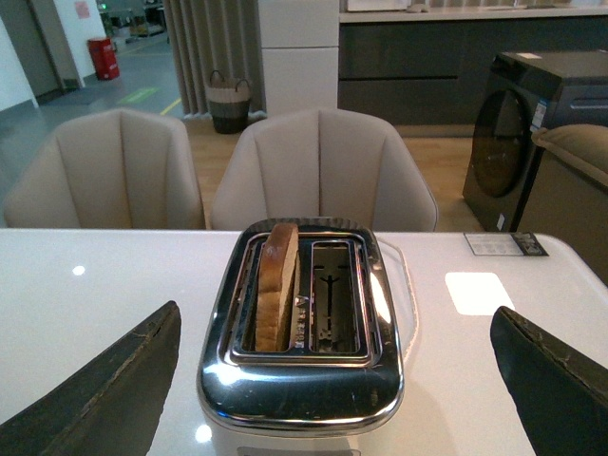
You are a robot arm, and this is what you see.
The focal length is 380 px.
Ignoring sideways offset, the bread is ahead of the fingertips along the approach axis by 0.161 m.
Relative to the jaws and in their own frame, the toaster is 0.008 m left, 0.152 m down and 0.108 m forward.
In the left-right direction, the bread is displaced from the claw by 0.029 m left.
